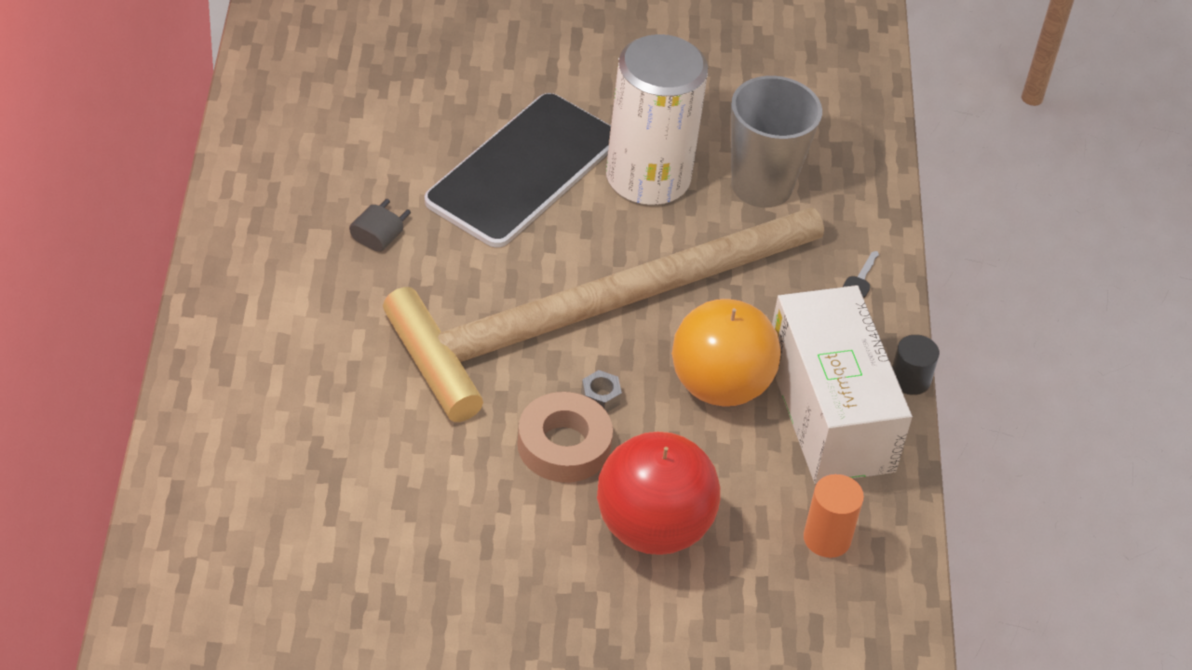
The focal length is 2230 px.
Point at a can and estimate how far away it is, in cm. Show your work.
Pixel: (656, 118)
Endpoints: (646, 204), (667, 35)
Size in the image = sqrt((667 - 646)^2 + (204 - 35)^2) = 170 px
Real size: about 13.2 cm
Distance from the camera = focal length * real size / size in the image = 2230 * 13.2 / 170 = 173.2 cm
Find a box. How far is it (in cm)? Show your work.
Pixel: (839, 384)
Endpoints: (805, 293), (872, 475)
Size in the image = sqrt((872 - 805)^2 + (475 - 293)^2) = 194 px
Real size: about 13.7 cm
Distance from the camera = focal length * real size / size in the image = 2230 * 13.7 / 194 = 157.5 cm
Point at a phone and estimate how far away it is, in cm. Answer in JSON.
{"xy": [521, 170], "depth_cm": 171.4}
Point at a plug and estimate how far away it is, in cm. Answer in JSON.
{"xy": [377, 226], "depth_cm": 164.7}
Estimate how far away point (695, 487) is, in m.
1.451
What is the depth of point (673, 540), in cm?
145.6
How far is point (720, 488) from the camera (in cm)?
148.3
